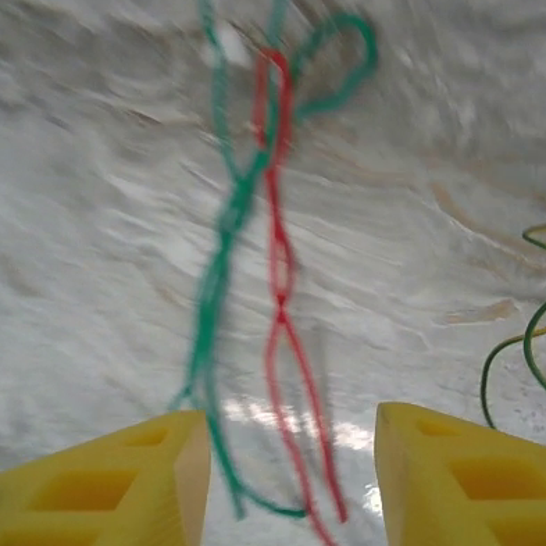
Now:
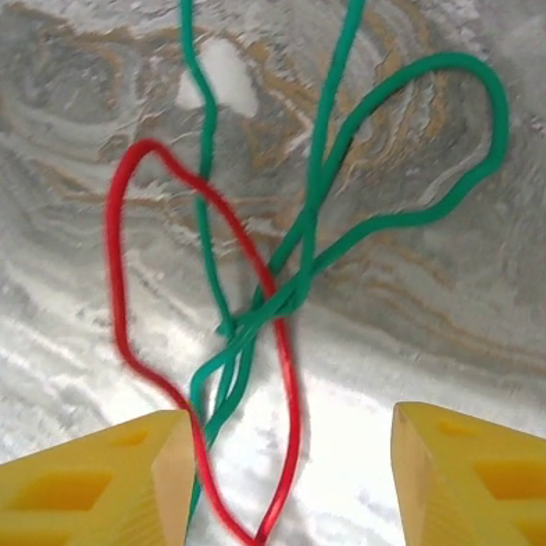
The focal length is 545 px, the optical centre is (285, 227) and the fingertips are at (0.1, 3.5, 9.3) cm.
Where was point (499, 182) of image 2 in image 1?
[374, 81]
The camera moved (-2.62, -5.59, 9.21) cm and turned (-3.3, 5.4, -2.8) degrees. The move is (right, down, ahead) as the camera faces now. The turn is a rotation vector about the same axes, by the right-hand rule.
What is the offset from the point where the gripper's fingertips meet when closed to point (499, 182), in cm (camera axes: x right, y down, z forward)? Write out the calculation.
Match in image 1: (374, 81)
Lens distortion: small
Corrected for the turn = (374, 81) rotated by (3.3, -5.4, 2.8) degrees = (331, 52)
Parallax in x = 331 - 499 = -168 px
Pixels from centre = 331 - 285 = 46 px
Depth = (focal length · move right - pixels from centre · move ahead) / parallax = (545 · (-2.62) - 46 · 9.21) / (-168) = (-1427.9 - 423.66) / (-168) = -1851.56 / (-168) = 11.0 cm
Right of the camera = (x - centre x) · depth / focal length = (499 - 285) · 11.0 / 545 = 4.3 cm
Down from the camera = (y - centre y) · depth / focal length = (182 - 227) · 11.0 / 545 = -0.9 cm
From the fingertips = (right, down, depth) - fingertips = (4.3, -0.9, 11.0) - (0.1, 3.5, 9.3) = (4.2, -4.4, 1.7) cm
Is that point where the fingertips would close? no
